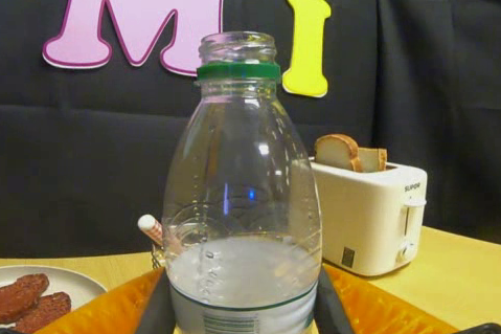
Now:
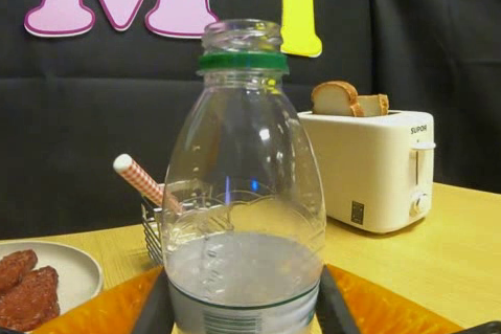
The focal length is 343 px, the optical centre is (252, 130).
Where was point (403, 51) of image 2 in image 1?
[406, 96]
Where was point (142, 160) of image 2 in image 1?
[148, 192]
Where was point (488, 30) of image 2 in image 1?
[491, 75]
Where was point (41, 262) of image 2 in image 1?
[53, 286]
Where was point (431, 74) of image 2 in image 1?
[431, 120]
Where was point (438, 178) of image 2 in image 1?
[427, 224]
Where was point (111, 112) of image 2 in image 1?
[122, 143]
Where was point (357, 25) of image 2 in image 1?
[363, 68]
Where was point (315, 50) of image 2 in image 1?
[320, 91]
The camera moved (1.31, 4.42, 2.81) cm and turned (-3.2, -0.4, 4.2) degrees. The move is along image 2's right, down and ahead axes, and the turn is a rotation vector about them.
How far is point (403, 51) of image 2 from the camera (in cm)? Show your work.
In image 1: (406, 96)
Lens distortion: too large to triangulate
Depth by eye: about 93.2 cm
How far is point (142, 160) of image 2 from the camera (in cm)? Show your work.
In image 1: (148, 192)
Lens distortion: too large to triangulate
Depth by eye: about 51.5 cm
